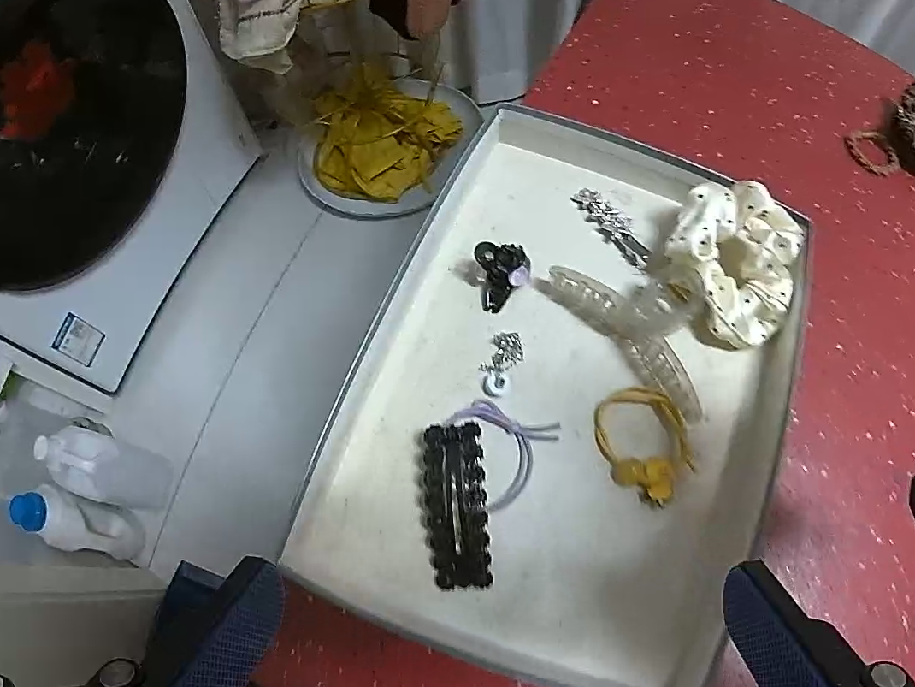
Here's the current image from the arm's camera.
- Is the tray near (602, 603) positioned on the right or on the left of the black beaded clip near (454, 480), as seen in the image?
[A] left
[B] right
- [B]
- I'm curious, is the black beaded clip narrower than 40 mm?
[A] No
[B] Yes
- [B]
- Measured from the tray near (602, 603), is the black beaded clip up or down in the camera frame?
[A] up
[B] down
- [A]
